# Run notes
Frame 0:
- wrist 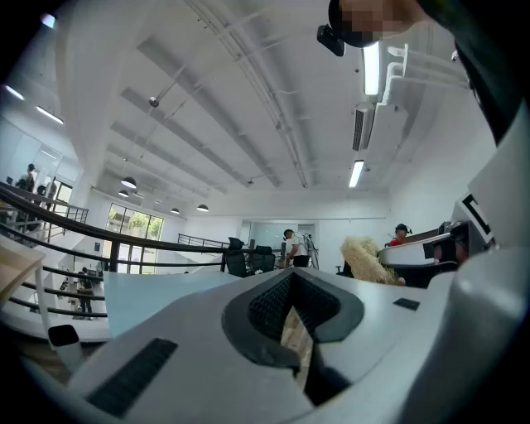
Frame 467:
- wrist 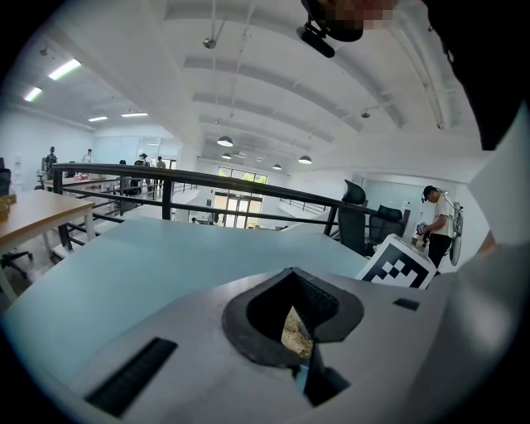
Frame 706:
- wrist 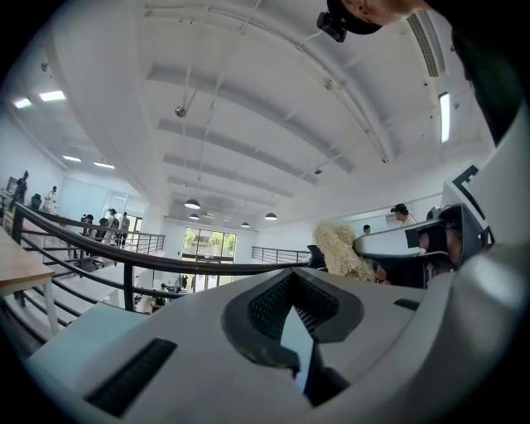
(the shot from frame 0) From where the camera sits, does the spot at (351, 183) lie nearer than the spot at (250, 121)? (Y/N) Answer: N
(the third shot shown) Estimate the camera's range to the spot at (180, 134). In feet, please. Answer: 8.7 ft
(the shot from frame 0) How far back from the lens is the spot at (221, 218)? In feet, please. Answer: 20.9 ft
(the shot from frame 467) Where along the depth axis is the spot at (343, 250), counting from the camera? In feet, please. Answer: 2.1 ft
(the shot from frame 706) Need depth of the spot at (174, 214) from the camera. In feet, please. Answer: 20.2 ft
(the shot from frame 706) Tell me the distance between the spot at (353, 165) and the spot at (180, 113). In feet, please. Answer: 15.6 ft
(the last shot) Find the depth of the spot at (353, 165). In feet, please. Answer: 11.5 ft
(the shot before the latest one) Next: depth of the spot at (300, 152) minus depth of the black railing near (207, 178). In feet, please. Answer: 18.5 ft
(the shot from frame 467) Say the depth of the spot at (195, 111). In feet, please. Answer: 12.9 ft
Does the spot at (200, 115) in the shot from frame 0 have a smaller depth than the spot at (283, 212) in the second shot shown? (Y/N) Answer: Y
